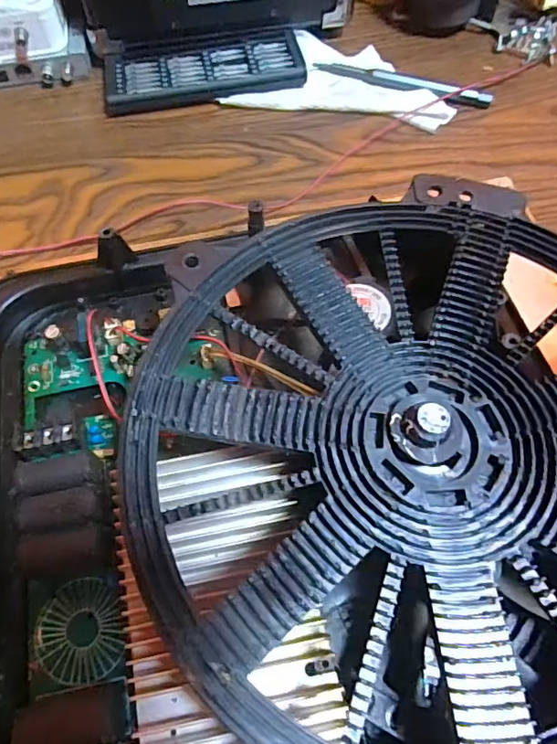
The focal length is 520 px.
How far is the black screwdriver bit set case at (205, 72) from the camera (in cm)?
41.2
